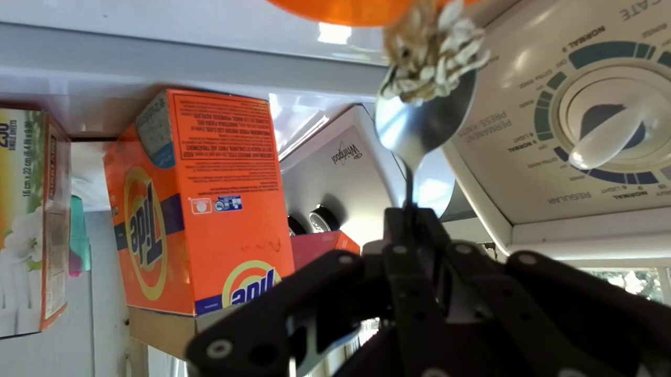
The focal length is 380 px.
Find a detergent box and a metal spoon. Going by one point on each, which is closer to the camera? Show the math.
Detergent box: at (33, 137), depth ≈ 31.5 cm
Metal spoon: at (415, 129), depth ≈ 14.8 cm
Depths: 14.8 < 31.5
Answer: metal spoon
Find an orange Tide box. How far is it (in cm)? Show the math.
Position in the image: (192, 164)
Opposite edges: (179, 90), (214, 310)
Size in the image = √((214 - 179)² + (310 - 90)²) = 223 px
Real size ≈ 17.9 cm
Distance from the camera = focal length × real size / size in the image = 380 × 17.9 / 223 = 30.5 cm
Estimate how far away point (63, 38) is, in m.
0.282
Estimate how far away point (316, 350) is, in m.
0.107
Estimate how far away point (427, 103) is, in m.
0.143
